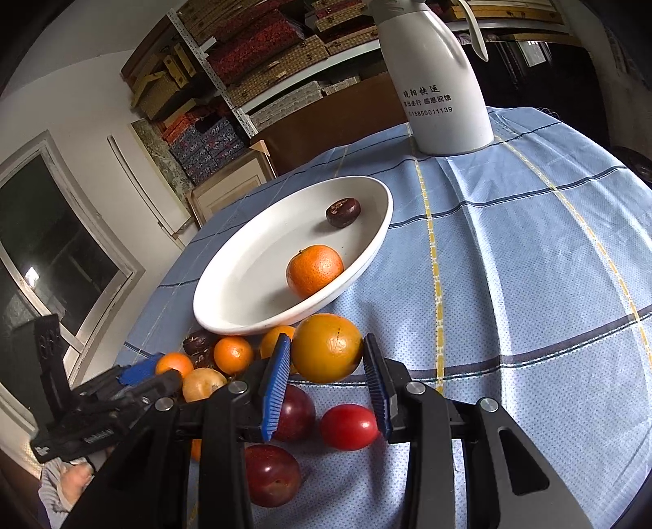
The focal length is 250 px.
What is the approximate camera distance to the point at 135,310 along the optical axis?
1.051 metres

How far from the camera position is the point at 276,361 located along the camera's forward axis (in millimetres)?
92

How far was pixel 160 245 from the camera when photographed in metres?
1.255

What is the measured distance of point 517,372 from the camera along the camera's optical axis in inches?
4.11

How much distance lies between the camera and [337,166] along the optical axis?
498 mm

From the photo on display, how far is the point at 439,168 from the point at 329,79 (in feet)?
3.480

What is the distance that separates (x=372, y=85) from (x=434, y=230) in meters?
1.039

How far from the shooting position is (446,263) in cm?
18.9

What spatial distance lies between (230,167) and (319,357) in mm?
1398

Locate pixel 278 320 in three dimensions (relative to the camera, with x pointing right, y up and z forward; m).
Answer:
(-0.036, -0.031, 0.176)

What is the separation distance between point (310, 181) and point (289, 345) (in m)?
0.451

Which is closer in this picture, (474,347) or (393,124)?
(474,347)

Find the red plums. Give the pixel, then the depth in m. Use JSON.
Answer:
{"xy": [349, 427], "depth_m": 0.113}

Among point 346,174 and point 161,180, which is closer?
point 346,174

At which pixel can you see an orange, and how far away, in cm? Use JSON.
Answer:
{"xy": [327, 347], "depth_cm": 10.8}

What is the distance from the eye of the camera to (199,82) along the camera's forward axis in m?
1.022

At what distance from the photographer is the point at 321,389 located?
16.3cm

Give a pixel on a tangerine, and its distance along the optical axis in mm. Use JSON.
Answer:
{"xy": [314, 269], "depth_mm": 184}

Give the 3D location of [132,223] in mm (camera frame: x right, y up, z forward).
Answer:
(-1117, 310, 1092)

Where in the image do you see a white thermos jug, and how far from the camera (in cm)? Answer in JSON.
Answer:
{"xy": [441, 77], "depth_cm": 23.5}

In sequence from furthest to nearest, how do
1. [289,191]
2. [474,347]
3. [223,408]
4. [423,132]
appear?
1. [289,191]
2. [423,132]
3. [474,347]
4. [223,408]

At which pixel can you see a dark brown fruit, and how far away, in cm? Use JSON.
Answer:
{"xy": [343, 212], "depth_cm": 27.6}

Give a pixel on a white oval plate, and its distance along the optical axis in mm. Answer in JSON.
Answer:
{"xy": [228, 301], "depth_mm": 286}
